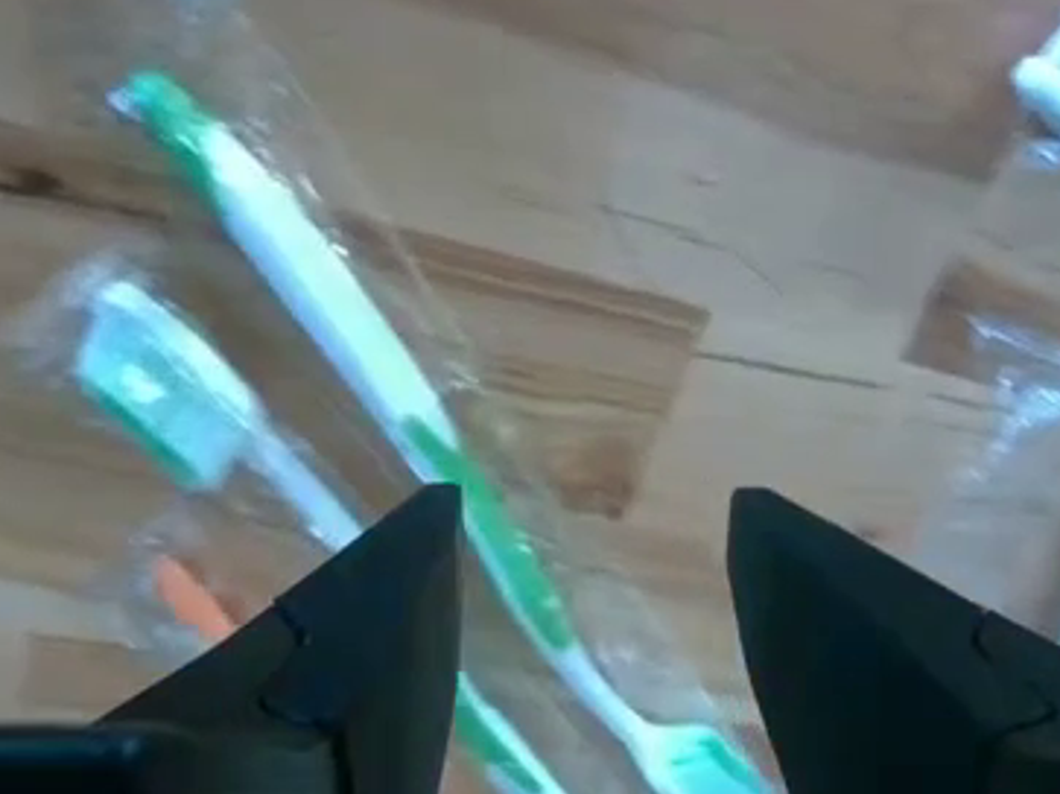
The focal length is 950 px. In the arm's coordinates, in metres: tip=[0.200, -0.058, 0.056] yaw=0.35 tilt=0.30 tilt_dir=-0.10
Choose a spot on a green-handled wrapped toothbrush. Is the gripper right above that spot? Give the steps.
Green-handled wrapped toothbrush: pixel (401, 415)
Spot straight below the gripper: (494, 355)
Offset right in the picture ≈ -0.015 m
Offset up in the picture ≈ -0.009 m
Picture right, in the arm's axes = (cos(yaw), sin(yaw)) = (cos(0.35), sin(0.35)) = (0.939, 0.343)
Picture up, in the arm's axes = (-sin(yaw), cos(yaw)) = (-0.343, 0.939)
Move = offset right × picture right + offset up × picture up = -0.015 × (0.939, 0.343) + (-0.009) × (-0.343, 0.939) = (-0.011, -0.014) m
New position = tip + move = (0.200, -0.058) + (-0.011, -0.014) = (0.189, -0.072) m
Length of the move = √((-0.011)² + (-0.014)²) = 0.018 m
Lined up (within 0.02 m)? 0.018 < 0.02, so yes
